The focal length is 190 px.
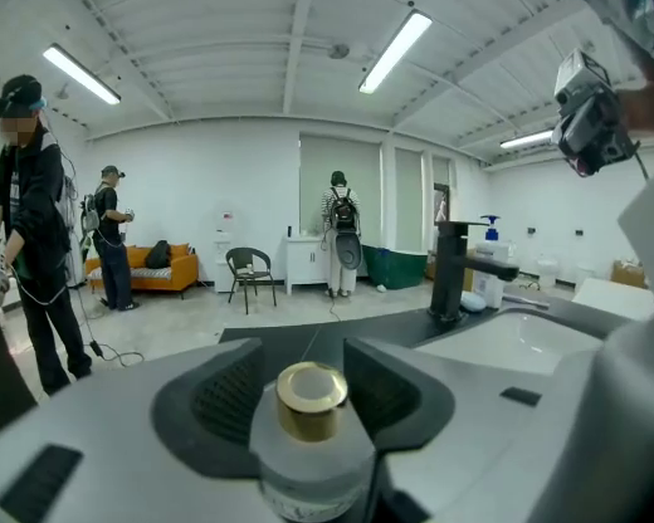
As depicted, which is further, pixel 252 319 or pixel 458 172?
pixel 458 172

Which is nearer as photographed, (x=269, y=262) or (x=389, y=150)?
(x=269, y=262)

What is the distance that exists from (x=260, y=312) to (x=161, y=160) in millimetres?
2725

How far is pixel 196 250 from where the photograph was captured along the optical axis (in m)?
2.380

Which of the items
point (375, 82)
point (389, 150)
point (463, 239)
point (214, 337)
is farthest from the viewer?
point (389, 150)

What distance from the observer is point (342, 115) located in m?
2.473

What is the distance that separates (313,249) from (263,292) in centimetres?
91.1

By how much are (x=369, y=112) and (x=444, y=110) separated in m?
1.225

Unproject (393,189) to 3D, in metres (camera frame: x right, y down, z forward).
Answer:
(1.198, -1.272, 3.170)

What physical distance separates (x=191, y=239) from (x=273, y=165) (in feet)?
5.432

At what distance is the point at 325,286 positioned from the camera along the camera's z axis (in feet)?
9.446

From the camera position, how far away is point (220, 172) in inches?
90.39

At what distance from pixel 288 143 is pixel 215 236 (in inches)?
69.59

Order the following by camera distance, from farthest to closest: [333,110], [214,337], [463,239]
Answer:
1. [333,110]
2. [214,337]
3. [463,239]

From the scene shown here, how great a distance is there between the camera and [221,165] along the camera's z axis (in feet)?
7.480

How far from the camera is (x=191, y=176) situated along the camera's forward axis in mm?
2171

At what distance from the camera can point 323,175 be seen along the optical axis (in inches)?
113.10

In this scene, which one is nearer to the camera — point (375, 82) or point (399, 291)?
point (375, 82)

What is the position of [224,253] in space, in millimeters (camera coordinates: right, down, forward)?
(-1335, -96, 2239)

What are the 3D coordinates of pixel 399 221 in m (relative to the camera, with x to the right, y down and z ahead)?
(1.361, -0.726, 3.409)

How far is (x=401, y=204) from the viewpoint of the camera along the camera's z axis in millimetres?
3372

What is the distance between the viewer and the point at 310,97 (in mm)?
2122

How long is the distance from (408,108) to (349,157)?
4.068 feet
